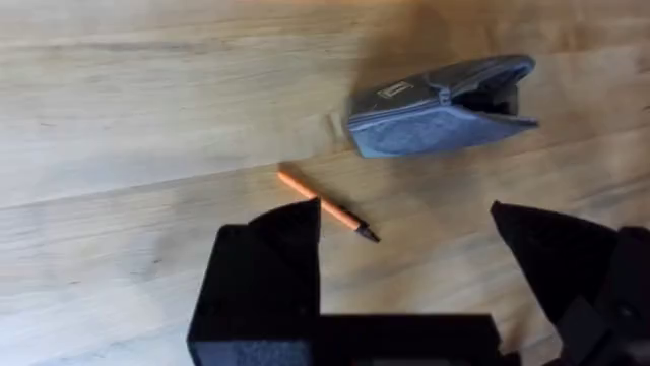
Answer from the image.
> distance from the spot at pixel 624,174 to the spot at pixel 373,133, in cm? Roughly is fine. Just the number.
52
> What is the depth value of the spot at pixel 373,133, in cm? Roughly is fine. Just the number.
40
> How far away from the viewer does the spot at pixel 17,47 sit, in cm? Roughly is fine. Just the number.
32
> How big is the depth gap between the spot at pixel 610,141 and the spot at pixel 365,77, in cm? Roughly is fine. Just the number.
17
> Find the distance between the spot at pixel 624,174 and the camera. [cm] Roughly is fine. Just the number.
63
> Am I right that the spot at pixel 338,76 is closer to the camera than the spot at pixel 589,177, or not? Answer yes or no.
yes
